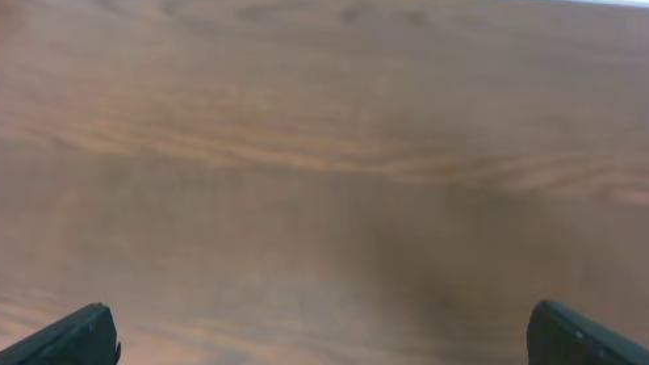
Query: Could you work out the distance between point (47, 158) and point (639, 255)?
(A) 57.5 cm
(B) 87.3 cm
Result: (A)
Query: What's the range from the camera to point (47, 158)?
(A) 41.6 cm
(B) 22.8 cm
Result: (A)
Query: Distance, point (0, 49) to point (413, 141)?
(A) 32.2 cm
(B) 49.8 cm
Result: (B)
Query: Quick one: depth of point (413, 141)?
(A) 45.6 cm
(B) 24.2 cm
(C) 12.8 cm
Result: (A)
